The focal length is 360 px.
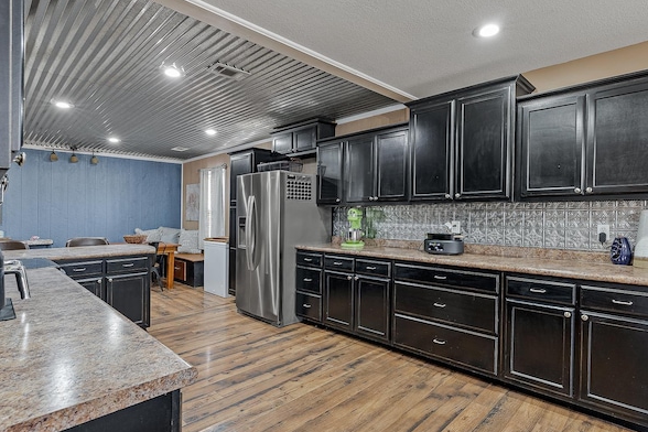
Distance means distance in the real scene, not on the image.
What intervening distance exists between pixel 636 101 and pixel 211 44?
3.00 metres

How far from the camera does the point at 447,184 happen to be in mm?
3151

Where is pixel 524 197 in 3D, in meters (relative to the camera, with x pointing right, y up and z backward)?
(1.55, 0.14, -2.75)

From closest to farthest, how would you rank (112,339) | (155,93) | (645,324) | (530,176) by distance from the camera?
(112,339)
(645,324)
(530,176)
(155,93)

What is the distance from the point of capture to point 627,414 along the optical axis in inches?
80.9

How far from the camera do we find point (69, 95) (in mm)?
4102

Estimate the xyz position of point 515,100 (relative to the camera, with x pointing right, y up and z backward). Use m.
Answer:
(1.49, 0.90, -2.77)

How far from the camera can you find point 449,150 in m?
3.14

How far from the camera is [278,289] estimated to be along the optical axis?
4039mm

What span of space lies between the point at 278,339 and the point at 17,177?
6473 millimetres

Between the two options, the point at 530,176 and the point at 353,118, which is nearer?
the point at 530,176

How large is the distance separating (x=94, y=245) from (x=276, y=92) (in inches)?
111

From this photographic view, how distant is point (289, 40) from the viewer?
2.57 m

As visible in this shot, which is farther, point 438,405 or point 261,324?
point 261,324

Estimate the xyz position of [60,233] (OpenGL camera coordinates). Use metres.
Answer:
(-5.27, -0.34, -7.34)

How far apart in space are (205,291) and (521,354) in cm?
472

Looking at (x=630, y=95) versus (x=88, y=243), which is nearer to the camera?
(x=630, y=95)

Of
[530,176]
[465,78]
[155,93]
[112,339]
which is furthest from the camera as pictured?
[155,93]

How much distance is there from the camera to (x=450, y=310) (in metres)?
2.83

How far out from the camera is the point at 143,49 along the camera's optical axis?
2902mm

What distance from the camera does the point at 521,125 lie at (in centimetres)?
277

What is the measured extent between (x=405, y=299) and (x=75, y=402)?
2752 millimetres

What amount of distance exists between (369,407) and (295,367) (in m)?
0.80
